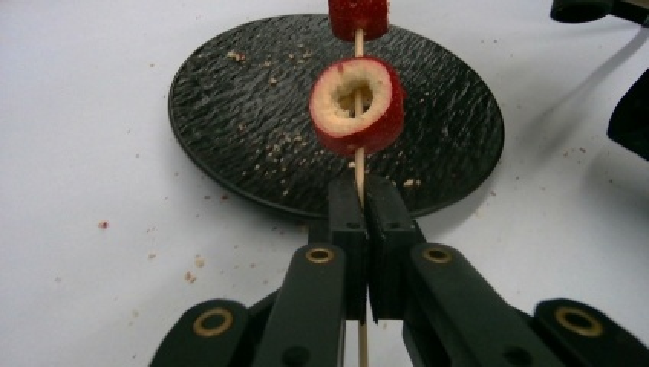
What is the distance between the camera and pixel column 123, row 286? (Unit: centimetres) 14.5 centimetres
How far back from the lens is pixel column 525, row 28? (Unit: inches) 13.9 inches
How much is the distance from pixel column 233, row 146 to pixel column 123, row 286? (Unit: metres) 0.086 metres
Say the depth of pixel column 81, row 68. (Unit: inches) 9.6 inches
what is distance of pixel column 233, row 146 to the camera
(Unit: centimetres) 18.4 centimetres
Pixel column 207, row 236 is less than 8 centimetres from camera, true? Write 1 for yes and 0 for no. 0
